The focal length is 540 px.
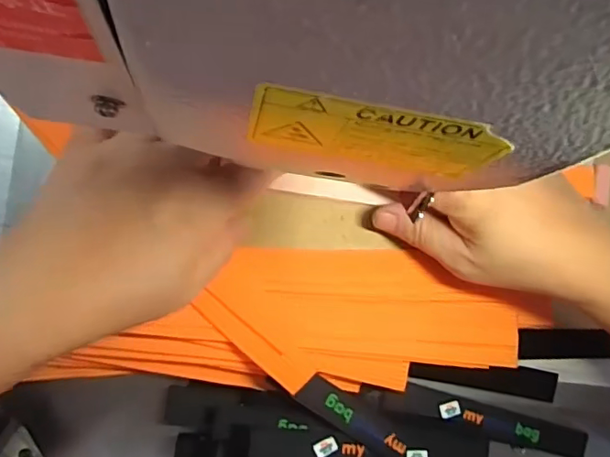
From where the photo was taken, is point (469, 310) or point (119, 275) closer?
point (119, 275)

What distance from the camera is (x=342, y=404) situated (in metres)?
0.291

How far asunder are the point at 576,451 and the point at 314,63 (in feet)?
1.086

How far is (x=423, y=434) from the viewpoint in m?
0.303

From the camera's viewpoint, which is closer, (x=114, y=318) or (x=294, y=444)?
(x=114, y=318)

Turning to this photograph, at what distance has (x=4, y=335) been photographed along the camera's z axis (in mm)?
211

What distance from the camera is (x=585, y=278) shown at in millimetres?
263

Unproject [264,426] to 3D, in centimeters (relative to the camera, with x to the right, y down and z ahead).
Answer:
(-2.2, 10.7, 28.9)

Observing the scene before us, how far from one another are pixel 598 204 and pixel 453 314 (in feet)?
0.399

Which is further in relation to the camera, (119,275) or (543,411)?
(543,411)

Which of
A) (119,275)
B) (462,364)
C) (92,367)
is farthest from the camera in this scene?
(462,364)

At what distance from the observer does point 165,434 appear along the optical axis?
302mm

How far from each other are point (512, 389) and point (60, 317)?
0.260 m

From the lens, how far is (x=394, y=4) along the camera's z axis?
81mm

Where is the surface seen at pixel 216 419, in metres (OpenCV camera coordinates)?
(-0.047, 0.102, 0.286)

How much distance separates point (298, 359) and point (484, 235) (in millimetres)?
116

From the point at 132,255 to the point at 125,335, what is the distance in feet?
0.219

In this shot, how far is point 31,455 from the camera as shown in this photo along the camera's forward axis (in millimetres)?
253

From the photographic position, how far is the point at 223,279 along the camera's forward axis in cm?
28.9

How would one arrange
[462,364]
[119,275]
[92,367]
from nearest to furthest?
[119,275] < [92,367] < [462,364]

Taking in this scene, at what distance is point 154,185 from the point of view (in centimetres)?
24.7

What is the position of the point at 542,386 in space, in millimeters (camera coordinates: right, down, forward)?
(148, 98, 331)

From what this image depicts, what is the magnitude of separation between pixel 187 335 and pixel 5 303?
0.098 meters
